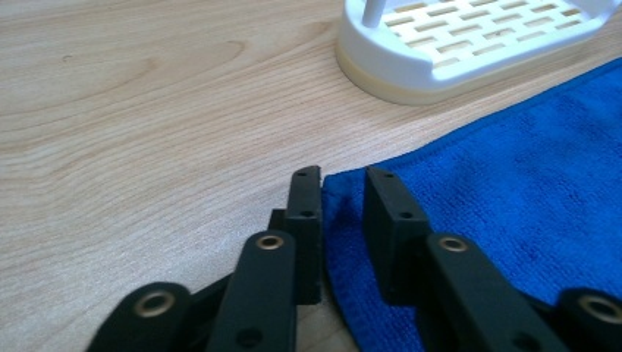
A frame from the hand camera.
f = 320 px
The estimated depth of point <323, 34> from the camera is 0.17 m.
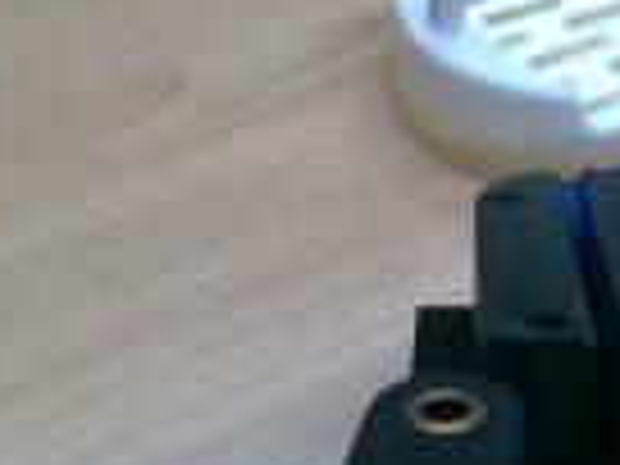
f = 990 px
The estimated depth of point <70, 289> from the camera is 0.19 m.
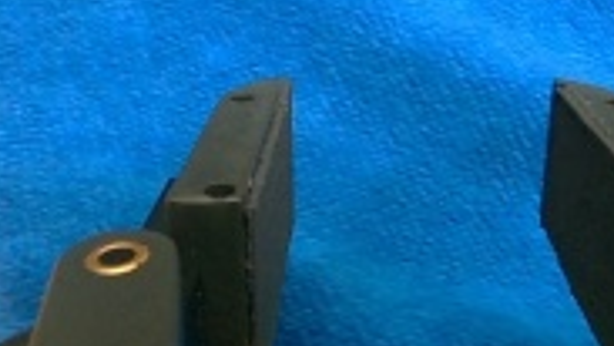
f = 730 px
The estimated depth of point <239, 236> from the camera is 0.08 m.
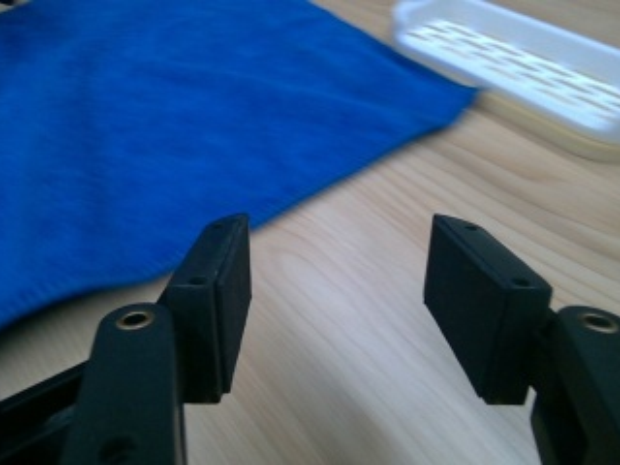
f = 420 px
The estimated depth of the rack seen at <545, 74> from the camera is 0.24 m.
